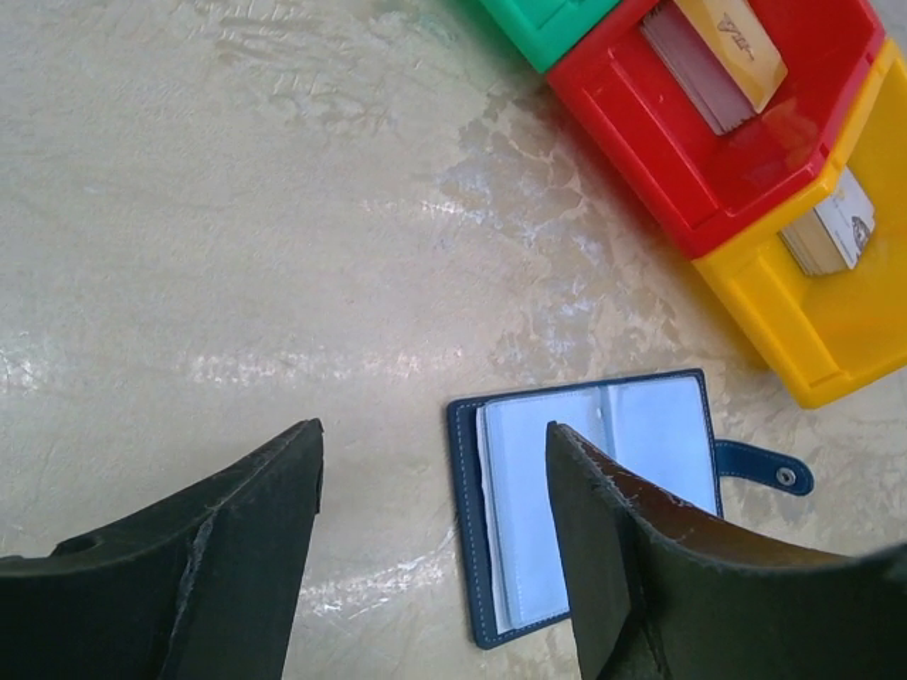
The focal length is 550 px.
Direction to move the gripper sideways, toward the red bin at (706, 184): right.
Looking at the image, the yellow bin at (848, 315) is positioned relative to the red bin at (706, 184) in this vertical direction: down.
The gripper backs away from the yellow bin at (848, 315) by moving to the left.
